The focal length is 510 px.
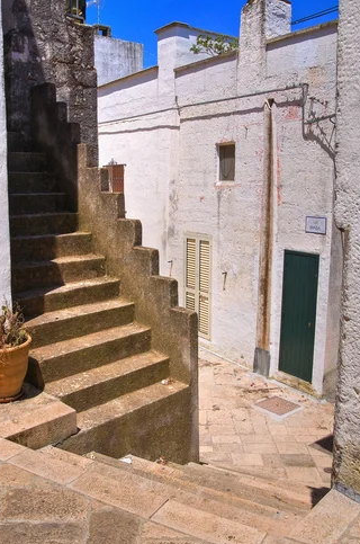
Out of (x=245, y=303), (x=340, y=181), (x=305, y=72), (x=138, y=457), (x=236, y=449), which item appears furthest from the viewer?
(x=245, y=303)

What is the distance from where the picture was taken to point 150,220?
11.8 metres

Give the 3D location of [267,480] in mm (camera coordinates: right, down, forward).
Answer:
(954, 2277, 5634)

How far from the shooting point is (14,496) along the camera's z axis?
2.70 meters

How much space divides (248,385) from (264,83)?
5.31 meters

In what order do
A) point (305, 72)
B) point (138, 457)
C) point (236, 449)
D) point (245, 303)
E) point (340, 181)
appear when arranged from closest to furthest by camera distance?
point (340, 181) → point (138, 457) → point (236, 449) → point (305, 72) → point (245, 303)

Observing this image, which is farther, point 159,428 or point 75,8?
point 75,8

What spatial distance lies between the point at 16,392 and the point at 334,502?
2513 millimetres

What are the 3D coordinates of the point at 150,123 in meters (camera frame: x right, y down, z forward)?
(-0.67, -3.35, 11.46)

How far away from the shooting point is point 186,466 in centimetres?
492

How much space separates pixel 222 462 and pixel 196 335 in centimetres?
230

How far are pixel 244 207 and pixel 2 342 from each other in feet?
21.0

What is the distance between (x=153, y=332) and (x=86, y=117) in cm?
351

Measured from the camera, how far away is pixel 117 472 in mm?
3072

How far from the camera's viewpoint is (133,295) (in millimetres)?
5528

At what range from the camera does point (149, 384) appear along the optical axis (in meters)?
5.07

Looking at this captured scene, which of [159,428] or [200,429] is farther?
[200,429]

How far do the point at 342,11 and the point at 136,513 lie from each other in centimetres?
265

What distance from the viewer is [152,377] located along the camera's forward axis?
16.7ft

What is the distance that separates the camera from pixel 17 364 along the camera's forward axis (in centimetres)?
386

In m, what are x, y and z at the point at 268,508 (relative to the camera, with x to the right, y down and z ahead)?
(0.54, 1.46, 3.18)

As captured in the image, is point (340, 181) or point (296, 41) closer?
point (340, 181)

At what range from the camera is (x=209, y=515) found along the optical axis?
8.37 ft
